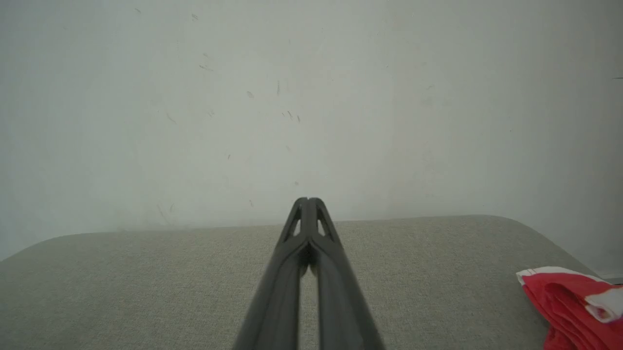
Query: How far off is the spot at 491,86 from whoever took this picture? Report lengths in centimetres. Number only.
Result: 45.8
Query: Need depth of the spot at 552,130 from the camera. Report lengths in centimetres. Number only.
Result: 47.5
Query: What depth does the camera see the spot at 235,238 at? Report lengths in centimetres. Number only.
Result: 44.6
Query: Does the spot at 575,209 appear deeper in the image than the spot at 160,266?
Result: Yep
